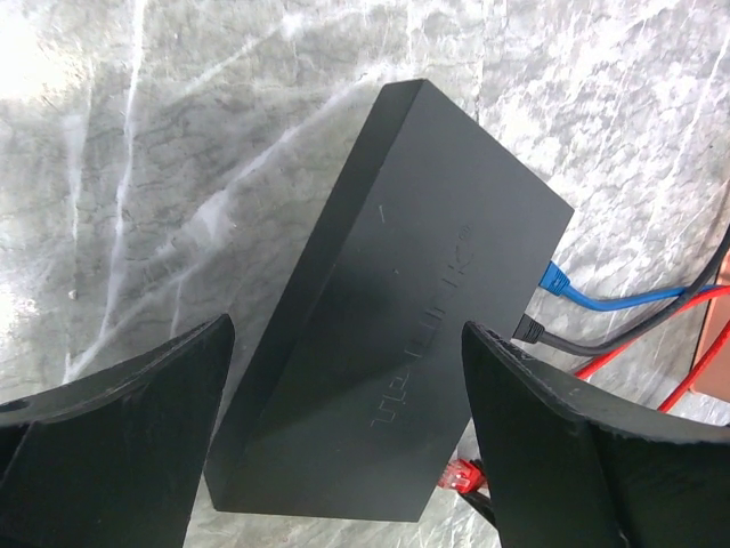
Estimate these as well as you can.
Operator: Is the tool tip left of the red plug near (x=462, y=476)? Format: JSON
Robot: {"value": true}
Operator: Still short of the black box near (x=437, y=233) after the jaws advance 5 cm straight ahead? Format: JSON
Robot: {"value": false}
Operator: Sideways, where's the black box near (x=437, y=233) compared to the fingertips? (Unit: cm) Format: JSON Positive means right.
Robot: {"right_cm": 3.2}
